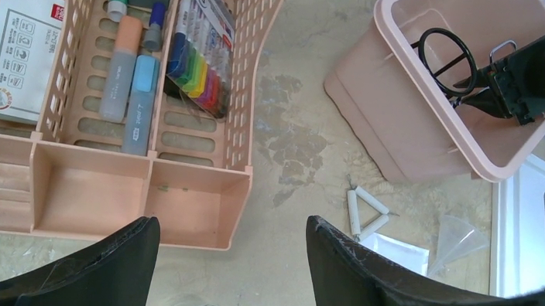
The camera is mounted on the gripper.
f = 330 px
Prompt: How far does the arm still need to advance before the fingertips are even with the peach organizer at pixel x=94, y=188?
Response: 10.2 centimeters

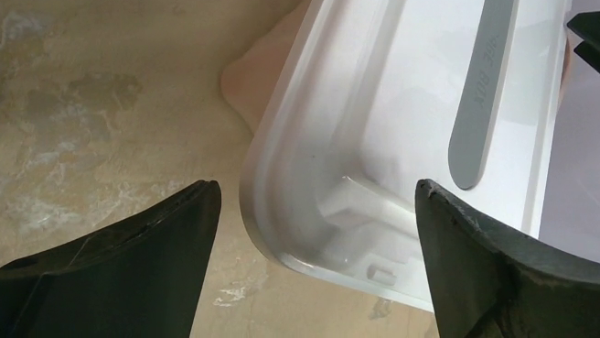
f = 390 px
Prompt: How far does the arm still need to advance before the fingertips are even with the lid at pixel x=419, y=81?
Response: 5.2 centimeters

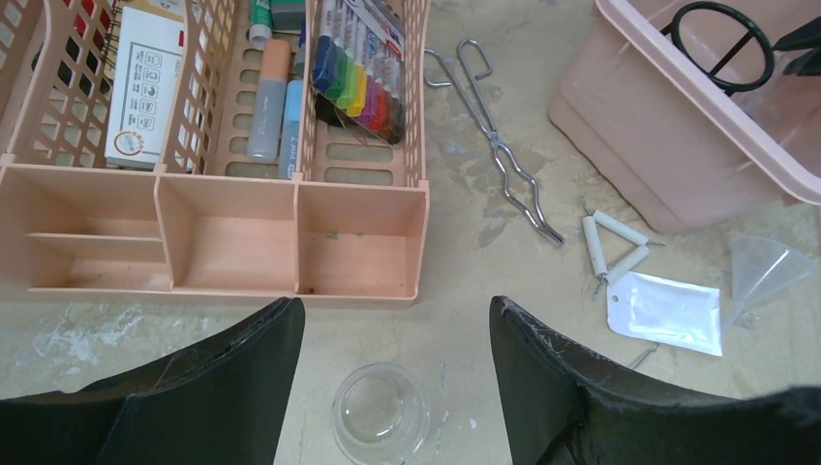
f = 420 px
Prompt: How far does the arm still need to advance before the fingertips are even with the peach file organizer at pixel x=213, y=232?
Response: 12.1 centimeters

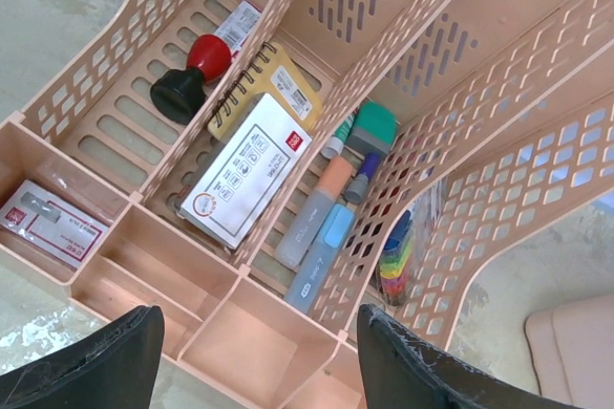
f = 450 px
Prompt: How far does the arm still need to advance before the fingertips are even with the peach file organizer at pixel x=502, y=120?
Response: 16.4 centimeters

